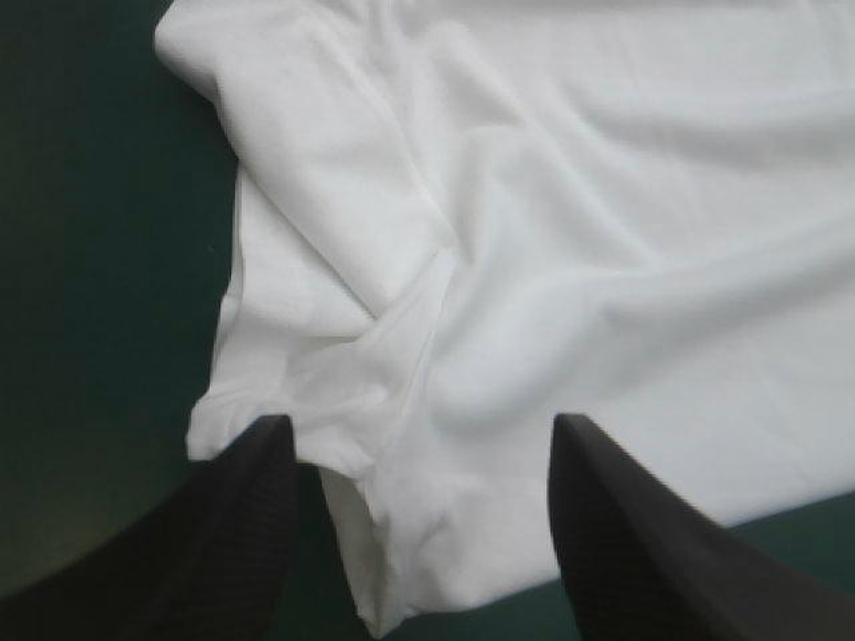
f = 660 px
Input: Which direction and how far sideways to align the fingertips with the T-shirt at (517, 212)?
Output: 3.5cm right
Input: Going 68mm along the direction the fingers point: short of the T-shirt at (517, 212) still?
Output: Yes
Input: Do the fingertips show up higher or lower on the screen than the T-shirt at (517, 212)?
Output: Lower
